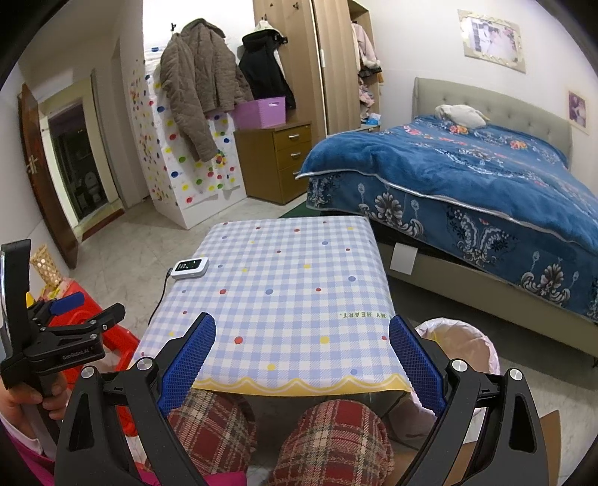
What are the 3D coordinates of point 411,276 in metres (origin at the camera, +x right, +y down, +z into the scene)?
(0.394, 0.081, 0.766)

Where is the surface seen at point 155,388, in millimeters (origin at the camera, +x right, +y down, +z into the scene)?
(-53, 48, 60)

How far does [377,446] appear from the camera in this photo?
0.685 feet

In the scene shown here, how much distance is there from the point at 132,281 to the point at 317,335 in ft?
4.600

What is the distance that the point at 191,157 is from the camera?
4.642ft

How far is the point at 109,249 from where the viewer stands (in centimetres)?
159.4

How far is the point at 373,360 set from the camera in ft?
0.997

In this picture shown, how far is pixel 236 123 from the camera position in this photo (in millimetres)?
1562

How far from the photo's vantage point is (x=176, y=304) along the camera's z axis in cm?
43.0

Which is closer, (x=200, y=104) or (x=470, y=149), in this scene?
(x=470, y=149)

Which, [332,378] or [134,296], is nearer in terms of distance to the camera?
[332,378]

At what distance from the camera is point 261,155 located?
62.25 inches

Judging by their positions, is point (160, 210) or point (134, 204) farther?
point (134, 204)

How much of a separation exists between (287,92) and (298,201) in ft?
2.951

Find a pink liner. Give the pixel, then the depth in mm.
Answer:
[471, 344], 454 mm

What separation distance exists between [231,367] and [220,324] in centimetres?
9.4

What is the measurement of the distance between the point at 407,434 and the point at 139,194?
138.03 inches

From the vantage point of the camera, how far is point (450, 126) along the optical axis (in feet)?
4.757
